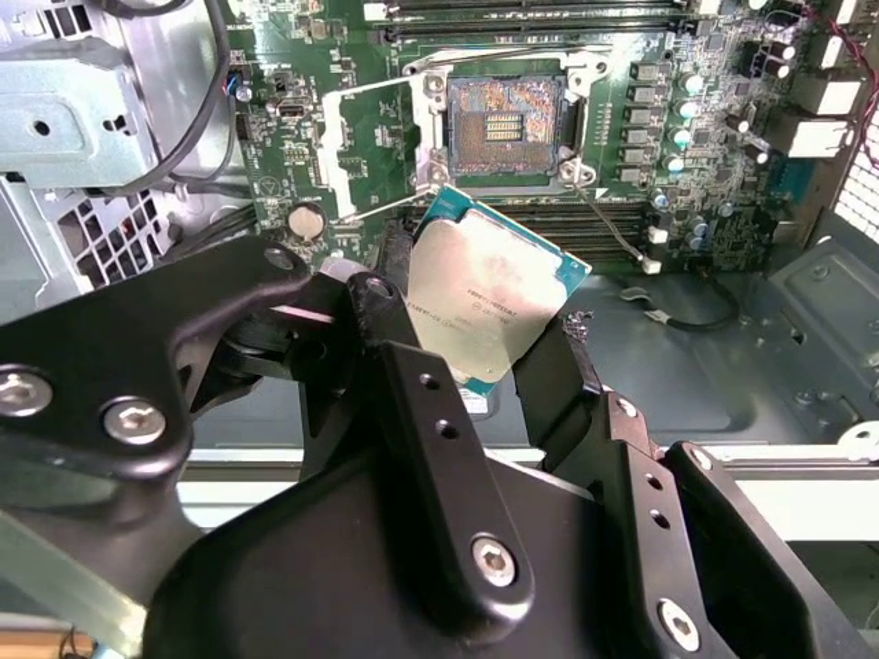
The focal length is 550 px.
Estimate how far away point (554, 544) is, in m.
0.08
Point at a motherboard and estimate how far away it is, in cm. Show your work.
Pixel: (676, 122)
Opposite edges: (238, 136), (850, 136)
Size in the image = 850 - 238 = 612 px
Physical size: about 30.4 cm
Depth = focal length * physical size / size in the image = 550 * 30.4 / 612 = 27.3 cm
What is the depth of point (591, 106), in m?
0.28
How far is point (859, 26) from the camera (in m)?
0.24
